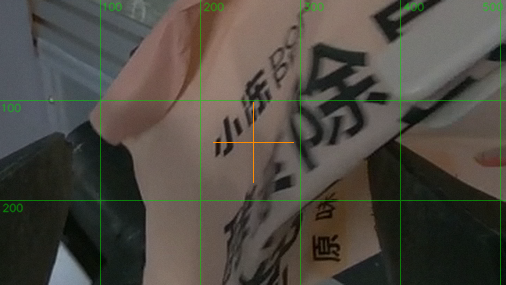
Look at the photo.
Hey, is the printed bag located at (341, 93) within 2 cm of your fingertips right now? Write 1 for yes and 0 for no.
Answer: 0
